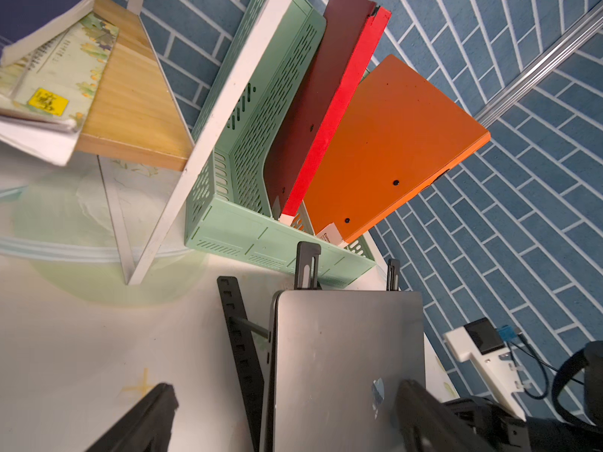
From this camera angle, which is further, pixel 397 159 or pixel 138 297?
pixel 397 159

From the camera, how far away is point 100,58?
0.17m

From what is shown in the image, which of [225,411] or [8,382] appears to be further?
[225,411]

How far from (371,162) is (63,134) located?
0.38 m

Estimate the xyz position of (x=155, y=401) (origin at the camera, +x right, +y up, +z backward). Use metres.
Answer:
(-0.044, -0.050, -0.071)

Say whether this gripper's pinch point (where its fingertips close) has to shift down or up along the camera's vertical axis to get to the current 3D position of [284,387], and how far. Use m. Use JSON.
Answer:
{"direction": "down", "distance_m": 0.058}

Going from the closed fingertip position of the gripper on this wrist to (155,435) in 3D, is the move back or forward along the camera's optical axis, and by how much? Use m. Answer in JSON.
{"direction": "back", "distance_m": 0.024}

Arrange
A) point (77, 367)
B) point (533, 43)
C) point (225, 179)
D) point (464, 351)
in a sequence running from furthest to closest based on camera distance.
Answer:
point (533, 43), point (225, 179), point (464, 351), point (77, 367)

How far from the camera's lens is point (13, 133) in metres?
0.10

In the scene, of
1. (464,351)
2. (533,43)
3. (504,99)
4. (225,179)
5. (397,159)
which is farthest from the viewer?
(504,99)

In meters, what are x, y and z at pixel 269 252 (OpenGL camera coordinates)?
(-0.050, -0.039, -0.381)

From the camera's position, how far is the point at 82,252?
0.795 feet

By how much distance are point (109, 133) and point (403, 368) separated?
0.36m

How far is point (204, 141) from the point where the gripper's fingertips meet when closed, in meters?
0.14

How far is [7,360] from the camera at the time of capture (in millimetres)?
166

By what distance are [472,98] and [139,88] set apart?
29.42 inches

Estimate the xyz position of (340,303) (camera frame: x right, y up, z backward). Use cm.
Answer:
(3.7, -7.2, -24.6)

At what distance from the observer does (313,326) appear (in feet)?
0.71

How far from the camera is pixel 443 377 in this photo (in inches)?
22.80

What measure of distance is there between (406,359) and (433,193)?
1.866 ft

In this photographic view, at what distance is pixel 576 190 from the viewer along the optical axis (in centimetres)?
56.8

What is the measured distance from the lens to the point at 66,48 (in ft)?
0.50

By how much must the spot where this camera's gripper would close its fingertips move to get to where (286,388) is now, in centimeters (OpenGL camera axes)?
(-0.6, -6.1, -9.5)

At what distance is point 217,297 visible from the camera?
1.028ft

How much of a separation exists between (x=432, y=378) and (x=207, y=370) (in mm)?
510

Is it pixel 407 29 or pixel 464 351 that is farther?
pixel 407 29

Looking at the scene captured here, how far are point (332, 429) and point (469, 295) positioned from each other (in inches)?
23.20
